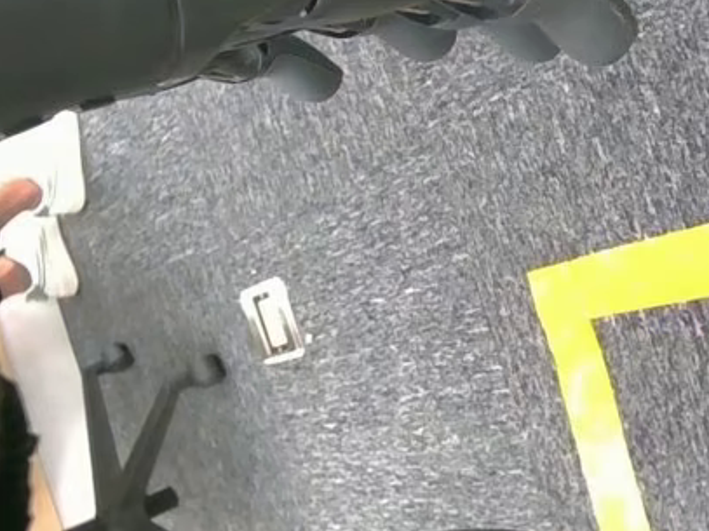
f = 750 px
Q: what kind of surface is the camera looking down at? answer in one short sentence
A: it's looking down at a grey, speckled carpet.
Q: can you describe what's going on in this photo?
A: the camera is looking down at a floor, with dark robot-like fingers reaching in along the top. a small whitish rectangular fitting sits near the middle, and there's a yellow corner marking on the right. on the left edge you can see some white objects, a bit of someone's fingers and a dark forked stand.
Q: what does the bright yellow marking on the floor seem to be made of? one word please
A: tape
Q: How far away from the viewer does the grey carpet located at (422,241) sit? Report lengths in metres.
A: roughly 0.743 metres
